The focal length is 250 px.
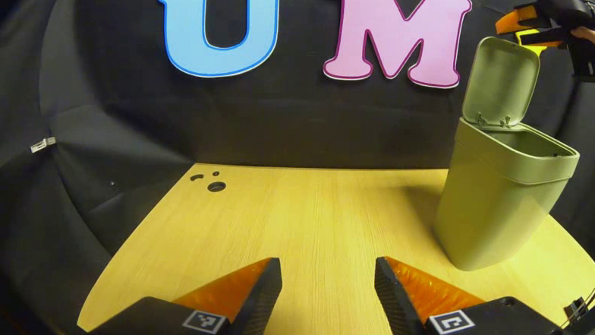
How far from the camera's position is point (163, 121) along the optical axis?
59.8cm

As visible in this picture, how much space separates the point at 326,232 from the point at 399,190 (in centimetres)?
26.4

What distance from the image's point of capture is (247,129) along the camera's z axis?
61.4 centimetres

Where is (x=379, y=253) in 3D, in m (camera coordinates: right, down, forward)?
(0.156, 0.195, 0.433)

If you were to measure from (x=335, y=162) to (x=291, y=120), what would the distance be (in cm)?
18.6

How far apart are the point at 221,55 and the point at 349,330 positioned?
624 millimetres

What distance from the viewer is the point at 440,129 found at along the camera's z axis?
563 mm

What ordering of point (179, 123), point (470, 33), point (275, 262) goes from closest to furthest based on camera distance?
1. point (275, 262)
2. point (470, 33)
3. point (179, 123)

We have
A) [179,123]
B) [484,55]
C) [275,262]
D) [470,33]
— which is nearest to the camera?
[275,262]

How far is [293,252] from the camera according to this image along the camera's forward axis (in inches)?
17.59

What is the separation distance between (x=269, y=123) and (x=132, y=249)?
482 mm

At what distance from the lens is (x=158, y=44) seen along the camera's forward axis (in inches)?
16.91

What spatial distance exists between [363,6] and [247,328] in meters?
0.548

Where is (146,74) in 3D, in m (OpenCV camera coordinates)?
(-0.391, -0.255, 0.483)

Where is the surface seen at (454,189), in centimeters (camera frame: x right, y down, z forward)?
(29.1, 5.2, 38.3)

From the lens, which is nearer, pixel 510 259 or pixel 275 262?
pixel 275 262

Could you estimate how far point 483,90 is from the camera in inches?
12.79

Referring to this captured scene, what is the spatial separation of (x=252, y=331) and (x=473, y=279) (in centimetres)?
45.6

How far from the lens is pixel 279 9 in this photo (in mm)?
392

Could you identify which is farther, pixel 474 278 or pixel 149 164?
pixel 149 164

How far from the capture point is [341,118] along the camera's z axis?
567mm

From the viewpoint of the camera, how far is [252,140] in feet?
2.095

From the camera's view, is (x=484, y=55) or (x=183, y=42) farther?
(x=183, y=42)
